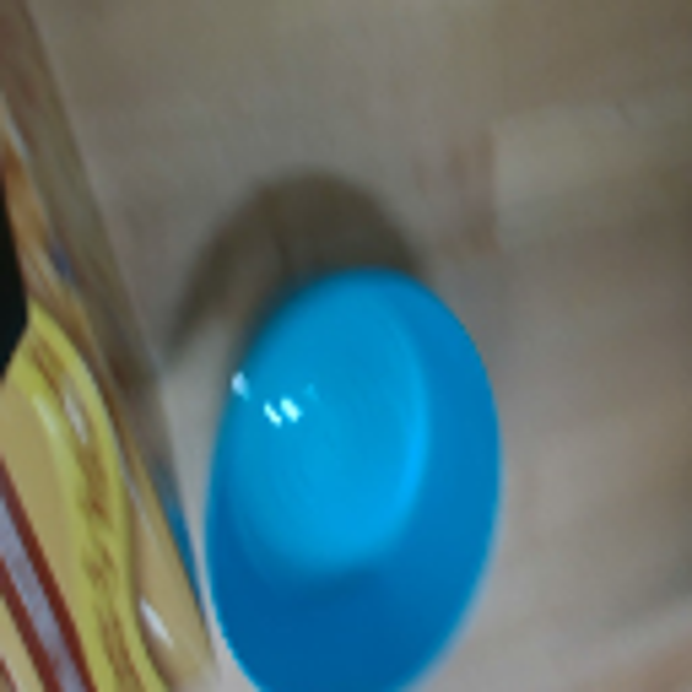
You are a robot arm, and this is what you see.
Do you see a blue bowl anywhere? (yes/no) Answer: yes
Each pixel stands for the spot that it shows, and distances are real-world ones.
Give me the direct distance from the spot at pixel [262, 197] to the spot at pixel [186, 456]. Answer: Just about 7.2 centimetres.
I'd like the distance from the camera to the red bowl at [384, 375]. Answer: I don't see any red bowl in this image.
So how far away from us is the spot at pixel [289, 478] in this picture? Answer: Close to 24.4 centimetres.
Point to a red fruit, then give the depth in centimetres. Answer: I can't see the red fruit here.
